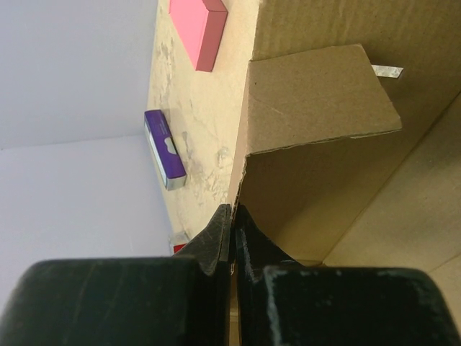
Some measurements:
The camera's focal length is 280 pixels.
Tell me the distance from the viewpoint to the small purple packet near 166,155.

about 592 millimetres

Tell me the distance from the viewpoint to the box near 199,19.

about 326 millimetres

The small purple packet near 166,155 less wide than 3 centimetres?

no

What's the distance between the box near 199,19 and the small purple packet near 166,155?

about 317 millimetres

